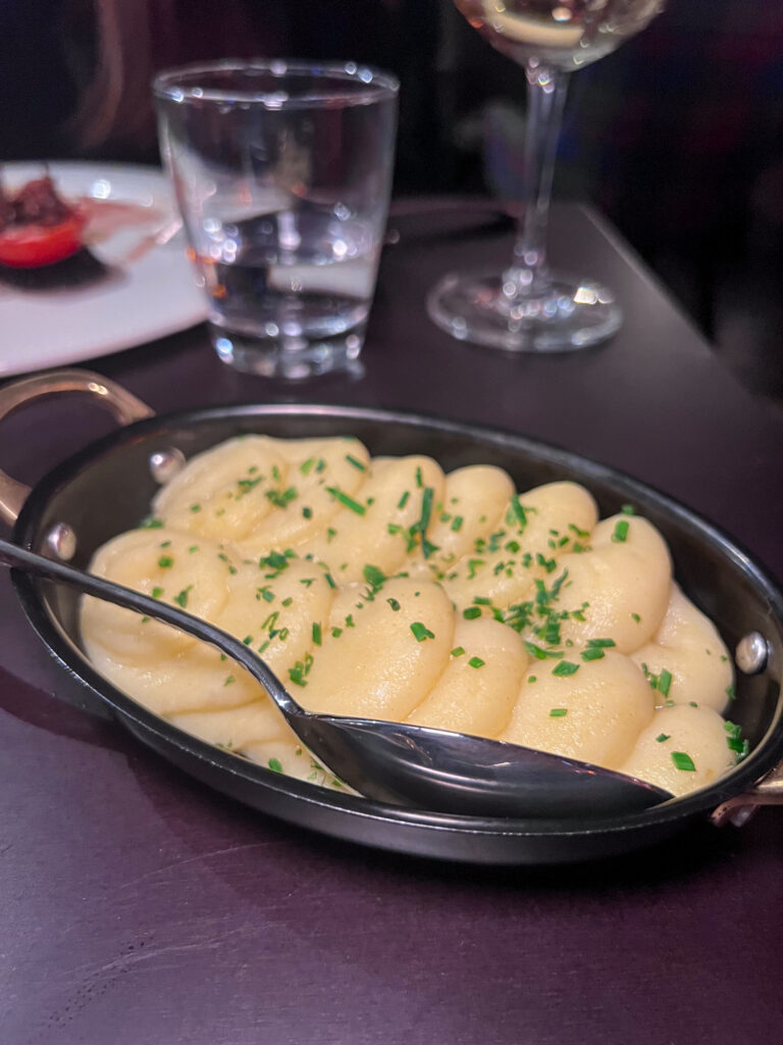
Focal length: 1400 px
The distance from the camera to the wine glass stem is 19.8 in.
The vector from the piped mashed potato swirl at pixel x=416, y=612 to the wine glass stem at pixel x=537, y=180 has a length of 9.2 in.
In this image, the depth of the clear water glass at pixel x=281, y=205 is roughly 18.1 in.
When the wine glass base and the point at x=77, y=785 are compared by distance to the camera, the closer is the point at x=77, y=785.
